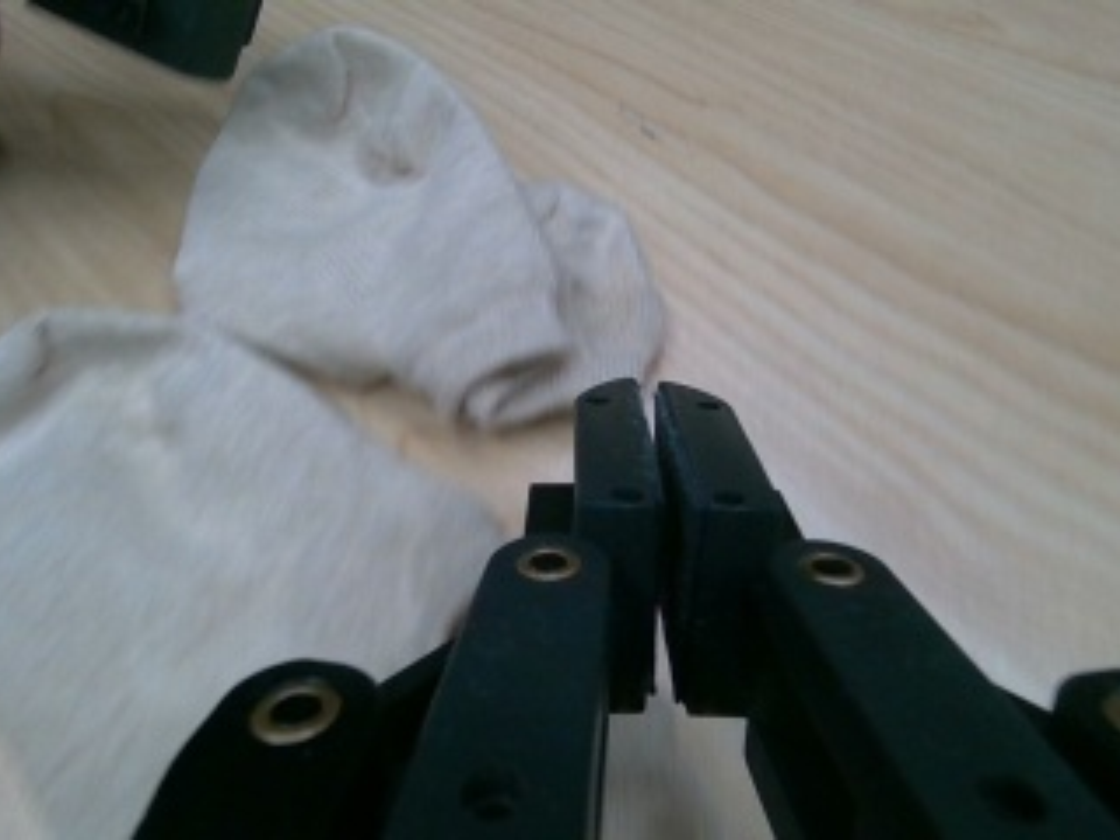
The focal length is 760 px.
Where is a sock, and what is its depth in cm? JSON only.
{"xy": [376, 257], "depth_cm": 16.9}
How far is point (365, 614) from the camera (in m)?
0.137
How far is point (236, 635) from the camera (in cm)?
13.6
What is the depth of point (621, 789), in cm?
12.0
